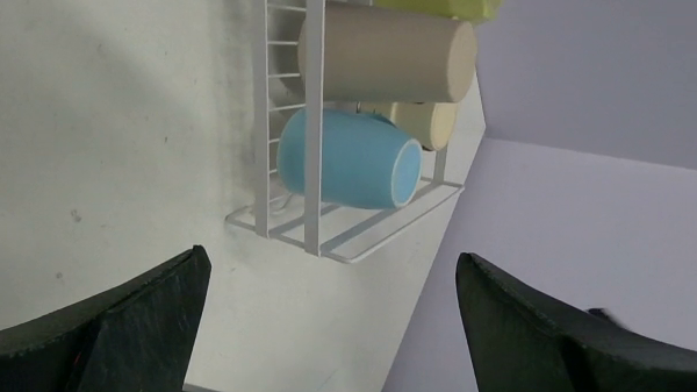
[request] The rack @ (308, 230) sideways from the fingers: how far?
[reply] 2.8cm left.
[request] In which lateral direction, left or right, does the light-blue cup sit relative to the gripper?
[reply] Right.
[request] How far forward, along the gripper's axis, is the rack @ (308, 230) from the tips of the jaws?
[reply] 13.0cm.
[request] Determine if the end effector, advanced 40cm along its pointing direction, would still be short of the light-blue cup. (yes/no)
[reply] No.
